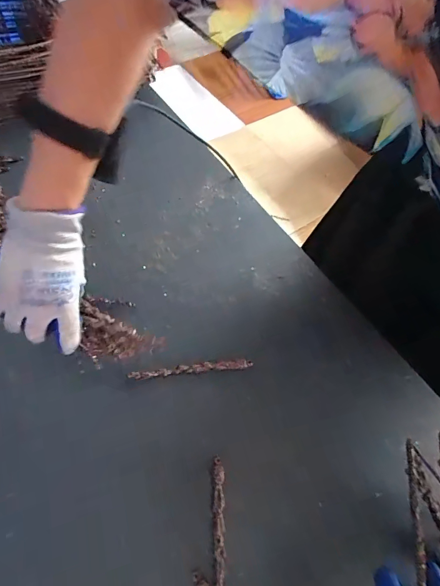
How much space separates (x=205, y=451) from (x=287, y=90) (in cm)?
41.1

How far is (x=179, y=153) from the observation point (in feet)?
2.18

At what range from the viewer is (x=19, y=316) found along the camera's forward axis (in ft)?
1.10

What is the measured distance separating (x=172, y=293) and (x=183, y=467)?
21.0cm

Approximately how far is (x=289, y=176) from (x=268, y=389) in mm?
1340

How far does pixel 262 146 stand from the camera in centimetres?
170.4

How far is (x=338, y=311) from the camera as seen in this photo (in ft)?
1.85

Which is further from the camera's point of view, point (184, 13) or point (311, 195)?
point (311, 195)

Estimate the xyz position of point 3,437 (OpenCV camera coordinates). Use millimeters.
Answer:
(-246, 160, 407)

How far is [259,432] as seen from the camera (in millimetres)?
506

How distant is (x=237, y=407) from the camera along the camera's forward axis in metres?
0.51

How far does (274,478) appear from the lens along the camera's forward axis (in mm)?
481

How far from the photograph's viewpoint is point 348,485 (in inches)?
19.15

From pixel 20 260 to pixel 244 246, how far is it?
1.075 feet

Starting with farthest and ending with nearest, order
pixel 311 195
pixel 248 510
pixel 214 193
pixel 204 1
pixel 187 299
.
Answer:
1. pixel 311 195
2. pixel 214 193
3. pixel 187 299
4. pixel 248 510
5. pixel 204 1

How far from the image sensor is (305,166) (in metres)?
1.71

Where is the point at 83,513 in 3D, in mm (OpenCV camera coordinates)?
(-150, 231, 409)

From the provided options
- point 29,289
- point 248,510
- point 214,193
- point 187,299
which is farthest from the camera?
point 214,193

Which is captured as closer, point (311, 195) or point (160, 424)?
point (160, 424)

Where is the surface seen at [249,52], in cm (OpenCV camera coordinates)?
(2.3, -19.6, 28.2)

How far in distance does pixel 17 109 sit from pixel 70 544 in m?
0.62

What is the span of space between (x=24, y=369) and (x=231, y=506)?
0.939 feet
